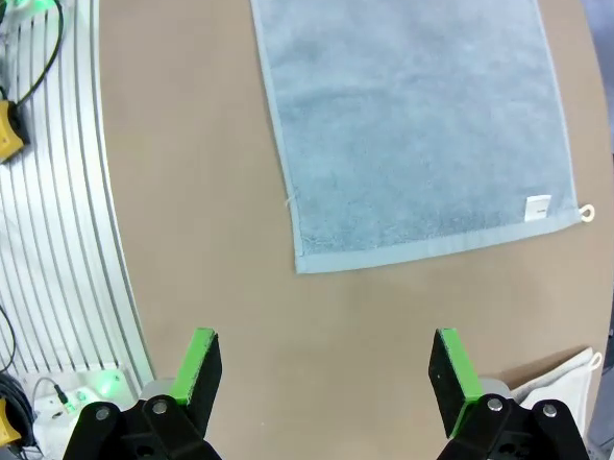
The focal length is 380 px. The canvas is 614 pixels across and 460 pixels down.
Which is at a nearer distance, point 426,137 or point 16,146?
point 426,137

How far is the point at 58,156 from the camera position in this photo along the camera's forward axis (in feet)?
1.535

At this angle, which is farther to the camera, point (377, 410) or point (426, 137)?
point (377, 410)

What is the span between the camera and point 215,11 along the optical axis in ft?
1.075

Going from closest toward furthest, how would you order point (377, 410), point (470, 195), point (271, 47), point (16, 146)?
1. point (271, 47)
2. point (470, 195)
3. point (377, 410)
4. point (16, 146)

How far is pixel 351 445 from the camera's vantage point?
1.305 ft

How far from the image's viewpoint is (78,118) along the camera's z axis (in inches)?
18.25

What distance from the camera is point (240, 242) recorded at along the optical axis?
0.360 meters

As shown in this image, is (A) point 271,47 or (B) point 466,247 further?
(B) point 466,247

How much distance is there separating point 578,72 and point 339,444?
1.784 feet

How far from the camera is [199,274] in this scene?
0.361 meters

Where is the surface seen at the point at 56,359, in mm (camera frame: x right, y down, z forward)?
(-419, 211, 506)

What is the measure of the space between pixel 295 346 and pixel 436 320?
15.3 cm

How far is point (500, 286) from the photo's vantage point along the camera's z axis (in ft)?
1.249

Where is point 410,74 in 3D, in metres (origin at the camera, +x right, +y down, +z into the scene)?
(0.102, -0.155, 0.345)

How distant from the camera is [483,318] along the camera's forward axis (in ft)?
1.262

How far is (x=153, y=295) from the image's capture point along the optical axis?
1.186ft

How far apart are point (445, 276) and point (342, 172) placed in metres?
0.153

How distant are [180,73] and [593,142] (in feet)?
1.585

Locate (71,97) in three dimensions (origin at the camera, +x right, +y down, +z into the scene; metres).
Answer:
(-0.348, -0.198, 0.458)

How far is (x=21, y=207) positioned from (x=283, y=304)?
452 mm

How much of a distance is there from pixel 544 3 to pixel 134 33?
0.476 m

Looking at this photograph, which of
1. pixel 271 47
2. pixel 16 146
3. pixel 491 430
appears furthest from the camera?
pixel 16 146
